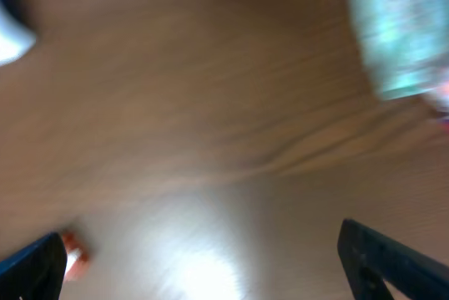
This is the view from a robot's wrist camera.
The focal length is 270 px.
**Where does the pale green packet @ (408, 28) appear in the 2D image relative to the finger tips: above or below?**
The pale green packet @ (408, 28) appears above the finger tips in the 2D image.

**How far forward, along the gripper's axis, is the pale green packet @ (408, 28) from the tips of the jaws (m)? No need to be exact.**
Around 0.19 meters forward.

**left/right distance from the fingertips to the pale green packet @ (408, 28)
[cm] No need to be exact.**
19 centimeters to the right or so.

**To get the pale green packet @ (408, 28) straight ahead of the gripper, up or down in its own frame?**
Go up.

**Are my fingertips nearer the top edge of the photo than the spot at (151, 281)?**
Yes.

